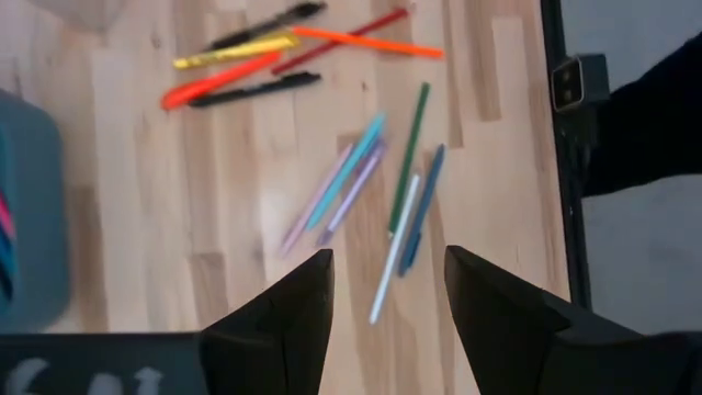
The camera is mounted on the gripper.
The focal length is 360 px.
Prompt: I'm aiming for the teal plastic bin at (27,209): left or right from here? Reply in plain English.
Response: To grasp the teal plastic bin at (27,209), the jaws have to slide left.

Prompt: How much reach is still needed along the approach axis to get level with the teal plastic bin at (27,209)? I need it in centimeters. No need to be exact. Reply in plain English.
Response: Projected onto the approach axis, the distance from the fingertips to the teal plastic bin at (27,209) comes to 20 cm.

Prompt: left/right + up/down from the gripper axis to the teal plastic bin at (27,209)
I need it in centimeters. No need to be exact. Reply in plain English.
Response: Aligning the claw with the teal plastic bin at (27,209) in the gripper's own frame takes 31 cm left and 6 cm down.

